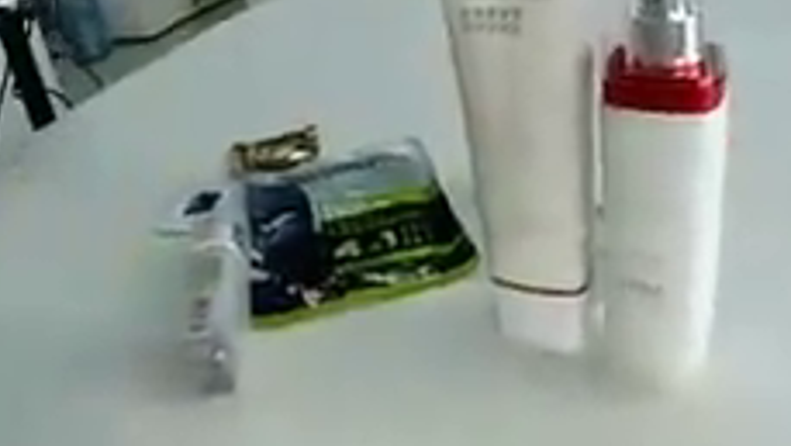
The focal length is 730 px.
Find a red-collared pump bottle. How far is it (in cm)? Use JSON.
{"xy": [661, 209], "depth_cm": 22.8}
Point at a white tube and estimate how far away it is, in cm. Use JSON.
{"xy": [509, 105], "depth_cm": 24.7}
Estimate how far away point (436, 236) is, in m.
0.379
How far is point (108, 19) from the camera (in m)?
3.573
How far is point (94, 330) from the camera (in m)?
0.355
